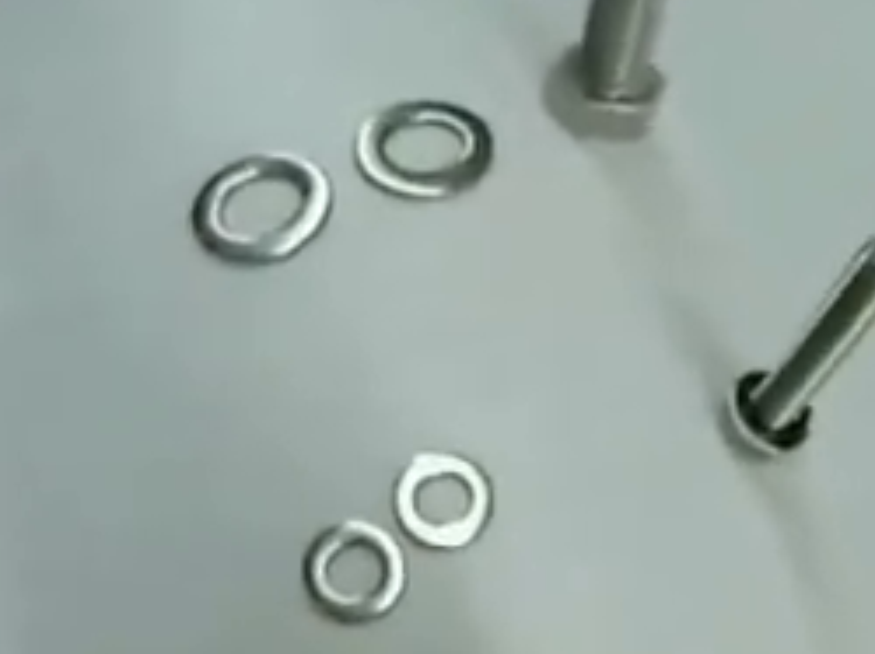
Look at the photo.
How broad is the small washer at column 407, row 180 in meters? About 0.036m.
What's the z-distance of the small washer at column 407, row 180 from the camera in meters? About 0.180m.
